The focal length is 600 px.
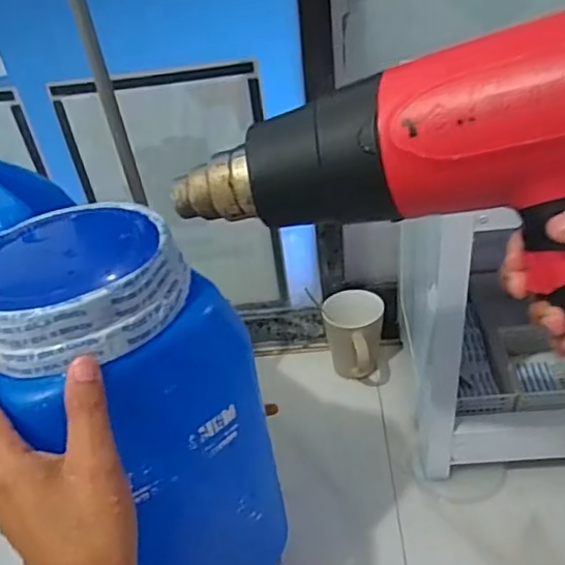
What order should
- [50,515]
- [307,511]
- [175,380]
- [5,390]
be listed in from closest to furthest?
1. [50,515]
2. [5,390]
3. [175,380]
4. [307,511]

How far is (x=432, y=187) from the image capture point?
0.274 meters

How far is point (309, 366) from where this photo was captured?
2.783 feet

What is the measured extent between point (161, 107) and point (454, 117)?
52.0 centimetres

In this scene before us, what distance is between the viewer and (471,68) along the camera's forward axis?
26.0 centimetres

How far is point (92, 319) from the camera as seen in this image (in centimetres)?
29.6

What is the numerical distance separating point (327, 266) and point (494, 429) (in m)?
0.312

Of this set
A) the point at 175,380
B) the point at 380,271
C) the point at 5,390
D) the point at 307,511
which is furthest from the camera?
the point at 380,271

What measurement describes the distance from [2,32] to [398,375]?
1.961 ft

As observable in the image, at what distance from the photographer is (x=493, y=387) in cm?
66.9

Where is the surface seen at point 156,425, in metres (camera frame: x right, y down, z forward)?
(-0.073, 0.086, 0.337)

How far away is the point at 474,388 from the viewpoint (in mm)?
674

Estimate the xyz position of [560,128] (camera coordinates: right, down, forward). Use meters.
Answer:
(0.107, -0.055, 0.243)

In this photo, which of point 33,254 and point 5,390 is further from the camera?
point 33,254

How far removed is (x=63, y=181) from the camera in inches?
29.69

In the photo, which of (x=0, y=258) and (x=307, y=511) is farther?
(x=307, y=511)

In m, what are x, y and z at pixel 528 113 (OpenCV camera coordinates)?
(0.095, -0.061, 0.246)

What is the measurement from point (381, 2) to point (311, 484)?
0.530 metres

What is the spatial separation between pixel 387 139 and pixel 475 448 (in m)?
0.445

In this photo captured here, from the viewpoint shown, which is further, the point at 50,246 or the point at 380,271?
the point at 380,271

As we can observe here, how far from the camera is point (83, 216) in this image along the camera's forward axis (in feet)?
1.228

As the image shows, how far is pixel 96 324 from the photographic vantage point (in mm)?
299
